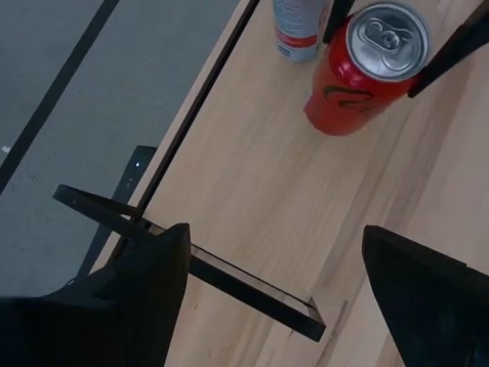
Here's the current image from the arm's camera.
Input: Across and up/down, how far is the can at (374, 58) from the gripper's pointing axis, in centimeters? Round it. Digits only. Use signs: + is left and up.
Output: [-6, 6]
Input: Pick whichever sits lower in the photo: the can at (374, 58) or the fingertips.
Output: the fingertips
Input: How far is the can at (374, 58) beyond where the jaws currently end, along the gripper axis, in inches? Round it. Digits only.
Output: 5
